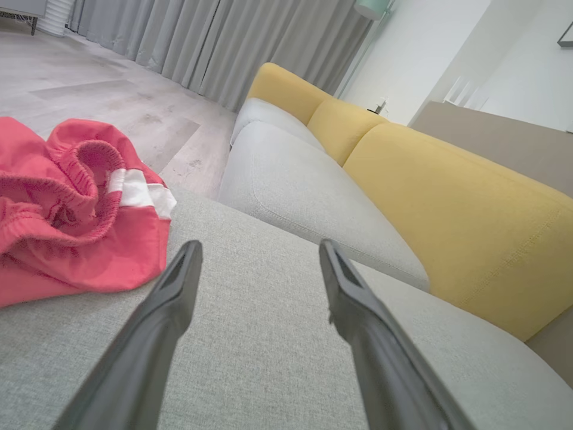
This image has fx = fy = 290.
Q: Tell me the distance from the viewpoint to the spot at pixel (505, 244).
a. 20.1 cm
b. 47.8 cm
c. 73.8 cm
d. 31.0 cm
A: c
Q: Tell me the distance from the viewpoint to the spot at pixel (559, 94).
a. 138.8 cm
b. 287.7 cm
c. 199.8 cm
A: a
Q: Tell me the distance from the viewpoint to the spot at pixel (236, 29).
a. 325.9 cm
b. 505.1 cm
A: a
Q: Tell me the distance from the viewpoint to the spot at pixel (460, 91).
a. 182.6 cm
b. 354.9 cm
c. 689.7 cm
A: a
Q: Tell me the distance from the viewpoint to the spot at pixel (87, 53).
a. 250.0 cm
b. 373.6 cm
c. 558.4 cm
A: a
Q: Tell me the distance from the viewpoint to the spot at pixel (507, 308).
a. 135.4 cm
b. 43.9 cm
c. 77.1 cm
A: c
